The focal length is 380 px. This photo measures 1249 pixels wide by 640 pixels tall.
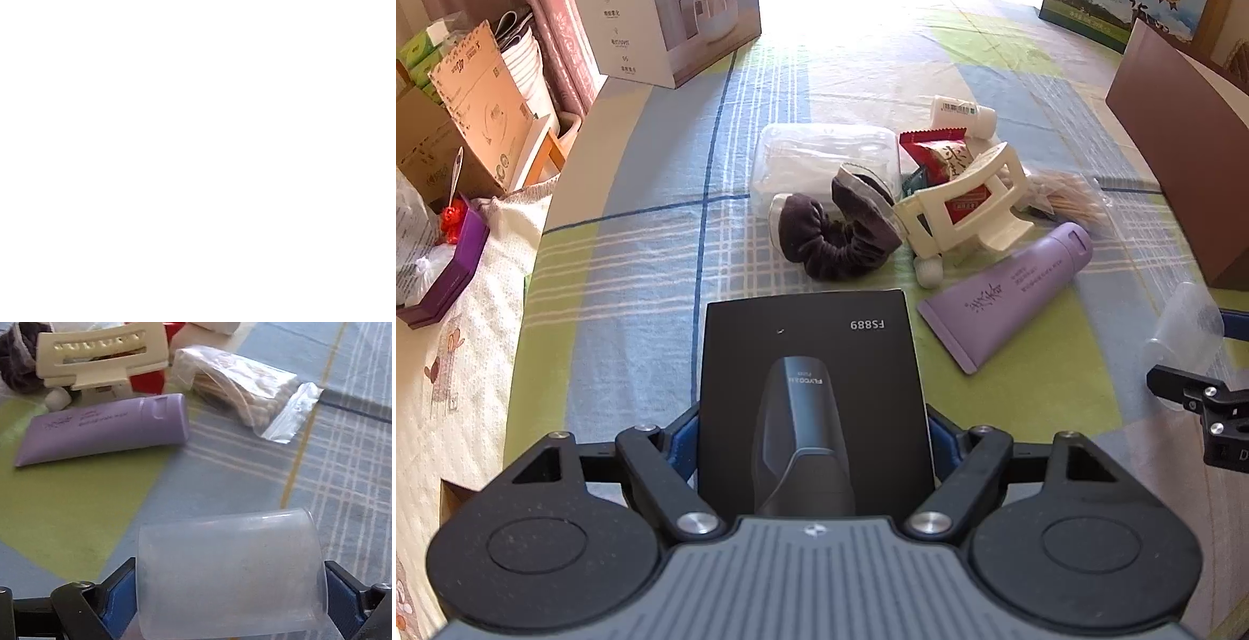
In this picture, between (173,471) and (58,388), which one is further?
(58,388)

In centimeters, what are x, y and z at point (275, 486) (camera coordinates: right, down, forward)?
(4.3, 0.3, 20.6)

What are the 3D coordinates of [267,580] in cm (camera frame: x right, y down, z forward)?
(2.3, 3.3, 12.1)

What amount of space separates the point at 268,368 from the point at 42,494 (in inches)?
6.40

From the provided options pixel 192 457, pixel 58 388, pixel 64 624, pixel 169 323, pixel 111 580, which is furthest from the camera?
pixel 169 323

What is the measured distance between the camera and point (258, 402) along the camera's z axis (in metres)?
0.220

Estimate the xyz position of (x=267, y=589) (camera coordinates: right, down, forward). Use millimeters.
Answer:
(23, 35, 120)

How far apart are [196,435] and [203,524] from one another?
10.2 cm

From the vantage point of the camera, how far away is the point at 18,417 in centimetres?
25.1

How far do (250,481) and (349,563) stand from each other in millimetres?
69

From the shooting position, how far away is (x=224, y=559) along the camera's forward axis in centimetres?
12.6

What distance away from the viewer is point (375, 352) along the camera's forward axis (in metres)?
0.274

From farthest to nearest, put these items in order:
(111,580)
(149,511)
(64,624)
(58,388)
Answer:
(58,388), (149,511), (111,580), (64,624)

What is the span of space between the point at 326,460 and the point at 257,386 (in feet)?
0.201

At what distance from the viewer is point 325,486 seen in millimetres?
204

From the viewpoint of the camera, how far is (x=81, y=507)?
0.203m

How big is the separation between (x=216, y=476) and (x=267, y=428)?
40 millimetres

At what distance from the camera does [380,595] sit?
0.296ft

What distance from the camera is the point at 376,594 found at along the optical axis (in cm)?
9.1

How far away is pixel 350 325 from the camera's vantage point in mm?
298

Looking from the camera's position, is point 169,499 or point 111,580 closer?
point 111,580

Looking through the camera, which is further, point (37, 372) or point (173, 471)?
point (37, 372)

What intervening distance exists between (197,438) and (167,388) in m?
0.054
